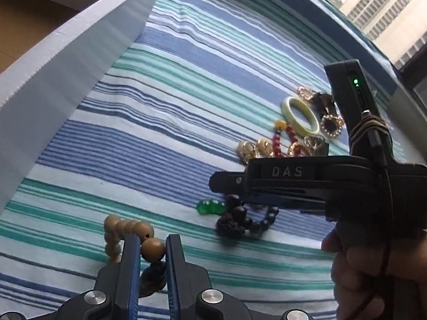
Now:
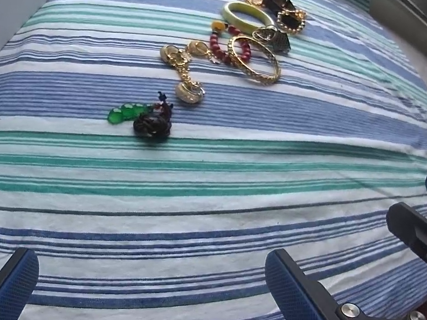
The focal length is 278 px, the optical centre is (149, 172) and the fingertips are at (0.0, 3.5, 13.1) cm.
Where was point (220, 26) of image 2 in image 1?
[282, 126]
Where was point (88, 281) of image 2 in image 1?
out of view
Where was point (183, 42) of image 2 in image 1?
[254, 137]
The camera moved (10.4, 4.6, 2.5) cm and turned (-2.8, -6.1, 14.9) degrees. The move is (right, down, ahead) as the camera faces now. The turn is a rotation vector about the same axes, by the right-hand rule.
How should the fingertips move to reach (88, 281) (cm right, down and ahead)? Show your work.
Same point in image 1: out of view, so can't triangulate
Depth ≈ 14.9 cm
Right of the camera ≈ -3.5 cm
Down from the camera ≈ 6.3 cm
From the fingertips = (right, down, depth) − fingertips = (-3.5, 6.3, 14.9) − (0.0, 3.5, 13.1) = (-3.5, 2.8, 1.8) cm
Would the fingertips close on that exact spot? no
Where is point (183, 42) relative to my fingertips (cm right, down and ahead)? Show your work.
Same point in image 1: (254, 137)
Lens distortion: significant, but it mostly cancels in the depth
With the camera's turn undone = (254, 137) rotated by (2.8, 6.1, -14.9) degrees = (275, 90)
Disparity in x = 275 − 183 = 92 px
Pixels from centre = 275 − 149 = 126 px
Depth = (focal length × move right − pixels from centre × move ahead) / disparity = (278 × 10.4 − 126 × 2.5) / 92 = (2891.2 − 315) / 92 = 2576.2 / 92 = 28.0 cm
Right of the camera ≈ 3.8 cm
Down from the camera ≈ -14.2 cm
From the fingertips = (right, down, depth) − fingertips = (3.8, -14.2, 28.0) − (0.0, 3.5, 13.1) = (3.8, -17.7, 14.9) cm
Would the fingertips close on that exact spot? no
